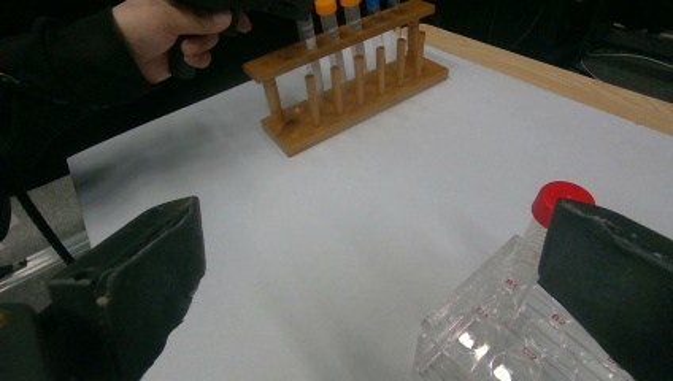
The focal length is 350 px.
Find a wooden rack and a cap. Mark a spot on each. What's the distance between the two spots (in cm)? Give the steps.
Wooden rack: at (300, 124), depth ≈ 39.0 cm
Cap: at (559, 189), depth ≈ 14.3 cm
Gap across the image ≈ 15.2 cm
Depth gap = 39.0 - 14.3 = 24.7 cm
Straight-line distance = √(gap across the image² + depth gap²) = √(15.2² + 24.7²) = 29.0 cm
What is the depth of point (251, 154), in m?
0.385
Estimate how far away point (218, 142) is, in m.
0.407
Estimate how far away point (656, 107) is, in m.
0.397
